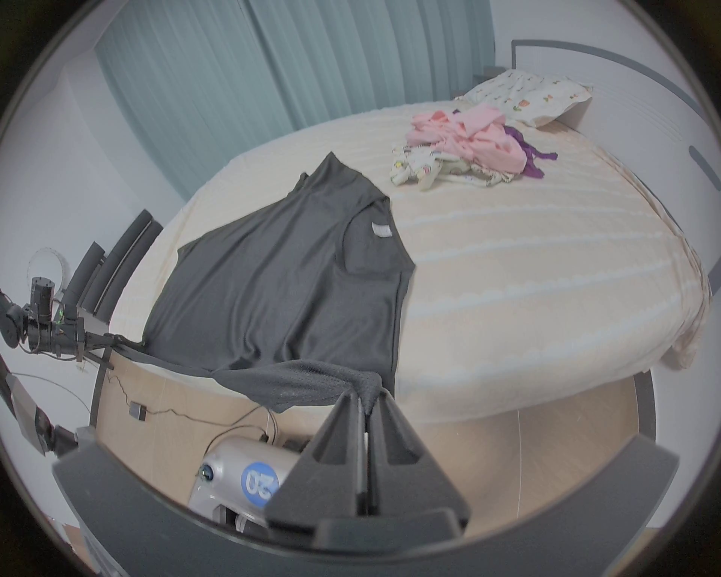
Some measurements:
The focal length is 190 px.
Seen from the camera, of the spot at pixel [519, 417] and the spot at pixel [306, 141] the further one is the spot at pixel [306, 141].
From where the picture was taken, the spot at pixel [289, 323] is about 0.237 m away.
The camera sees the spot at pixel [525, 320] at a depth of 0.175 m.
The spot at pixel [524, 345] has a depth from the camera of 0.164 m.
